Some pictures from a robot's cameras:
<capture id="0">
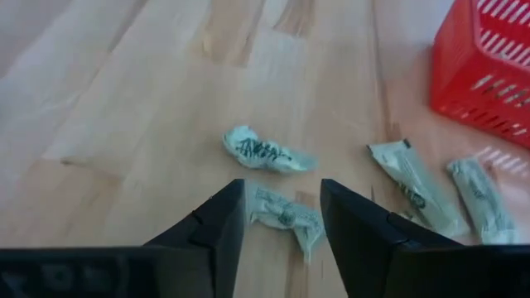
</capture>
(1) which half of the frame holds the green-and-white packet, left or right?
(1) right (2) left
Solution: 1
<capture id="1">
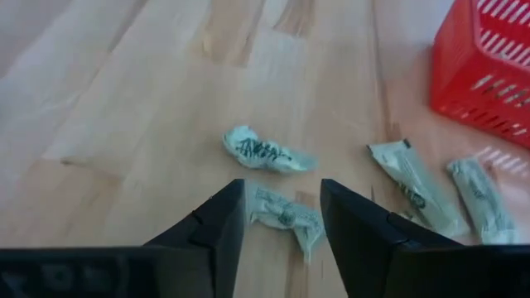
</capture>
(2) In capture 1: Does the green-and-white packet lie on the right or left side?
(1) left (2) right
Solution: 2
